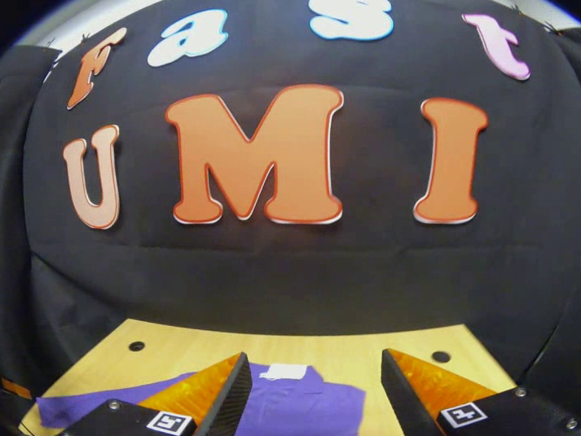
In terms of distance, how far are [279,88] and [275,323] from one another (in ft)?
2.09

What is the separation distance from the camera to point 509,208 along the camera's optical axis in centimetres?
48.2

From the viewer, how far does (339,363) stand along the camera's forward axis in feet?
1.78

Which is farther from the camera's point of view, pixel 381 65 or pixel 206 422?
pixel 381 65

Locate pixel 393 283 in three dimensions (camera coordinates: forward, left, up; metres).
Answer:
(0.574, -0.248, -0.174)

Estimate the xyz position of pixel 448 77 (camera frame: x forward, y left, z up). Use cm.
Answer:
(41.7, -33.3, 36.6)

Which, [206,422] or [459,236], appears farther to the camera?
[459,236]

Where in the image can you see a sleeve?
(83, 407)

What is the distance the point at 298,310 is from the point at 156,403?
579mm

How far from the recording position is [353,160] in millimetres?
489

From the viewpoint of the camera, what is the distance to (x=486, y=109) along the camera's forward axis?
42.4 cm

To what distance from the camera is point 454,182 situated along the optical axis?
48.1 centimetres

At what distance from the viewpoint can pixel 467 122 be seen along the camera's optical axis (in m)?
0.44

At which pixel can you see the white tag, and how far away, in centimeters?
(283, 371), 50.9 centimeters

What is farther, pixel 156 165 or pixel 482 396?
pixel 156 165

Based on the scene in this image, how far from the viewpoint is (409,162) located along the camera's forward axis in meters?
0.48

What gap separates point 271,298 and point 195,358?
0.28 m

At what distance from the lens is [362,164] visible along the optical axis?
19.30 inches

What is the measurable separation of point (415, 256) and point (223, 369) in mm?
538
